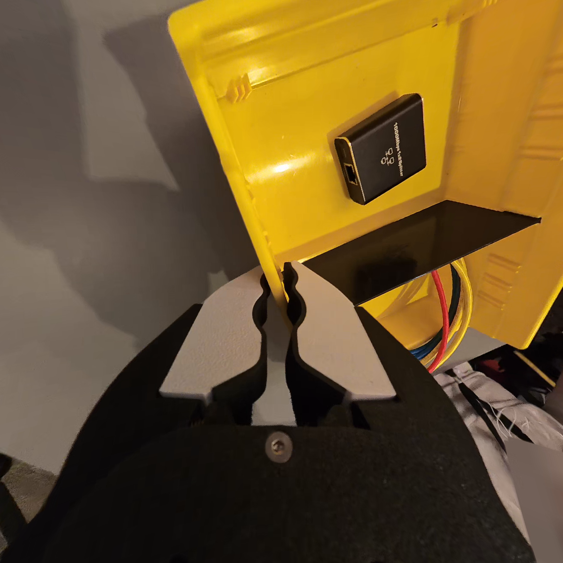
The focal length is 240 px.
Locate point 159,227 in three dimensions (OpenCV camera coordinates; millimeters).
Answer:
(-90, -40, 173)

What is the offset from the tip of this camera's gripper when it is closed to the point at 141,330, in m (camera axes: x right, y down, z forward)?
(-0.125, 0.052, 0.070)

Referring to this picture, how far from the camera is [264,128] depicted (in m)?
0.148

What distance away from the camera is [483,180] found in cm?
18.6

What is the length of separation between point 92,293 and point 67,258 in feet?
0.103

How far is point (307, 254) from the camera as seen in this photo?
208 mm

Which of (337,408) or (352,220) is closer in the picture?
(337,408)

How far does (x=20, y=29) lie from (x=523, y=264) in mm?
338

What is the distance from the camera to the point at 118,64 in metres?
0.126

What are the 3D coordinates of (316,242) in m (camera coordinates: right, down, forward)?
(0.030, -0.034, 0.204)

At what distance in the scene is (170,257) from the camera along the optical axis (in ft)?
0.615

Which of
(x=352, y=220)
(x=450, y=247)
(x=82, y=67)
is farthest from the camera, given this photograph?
(x=352, y=220)

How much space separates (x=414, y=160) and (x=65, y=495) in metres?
0.229

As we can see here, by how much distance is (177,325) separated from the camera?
0.276 feet

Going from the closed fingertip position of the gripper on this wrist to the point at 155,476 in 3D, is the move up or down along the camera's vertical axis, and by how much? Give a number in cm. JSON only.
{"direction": "down", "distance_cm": 4.6}

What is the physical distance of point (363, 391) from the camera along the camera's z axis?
0.064 metres

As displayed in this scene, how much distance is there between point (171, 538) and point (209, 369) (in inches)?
1.38

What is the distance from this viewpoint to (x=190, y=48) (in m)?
0.069

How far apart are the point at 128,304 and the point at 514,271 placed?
320 millimetres

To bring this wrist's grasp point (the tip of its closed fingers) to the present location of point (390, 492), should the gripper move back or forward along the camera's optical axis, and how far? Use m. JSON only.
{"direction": "back", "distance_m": 0.100}

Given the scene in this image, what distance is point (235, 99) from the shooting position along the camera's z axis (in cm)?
13.2

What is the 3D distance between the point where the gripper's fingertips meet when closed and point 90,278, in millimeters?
146

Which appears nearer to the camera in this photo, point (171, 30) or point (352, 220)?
point (171, 30)

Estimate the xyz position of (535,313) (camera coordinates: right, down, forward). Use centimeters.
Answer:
(20.7, 2.6, 19.2)

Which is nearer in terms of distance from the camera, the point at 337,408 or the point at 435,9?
the point at 337,408

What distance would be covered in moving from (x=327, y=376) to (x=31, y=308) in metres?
0.227

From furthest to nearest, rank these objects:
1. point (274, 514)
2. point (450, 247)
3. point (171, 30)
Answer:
point (450, 247) > point (171, 30) > point (274, 514)
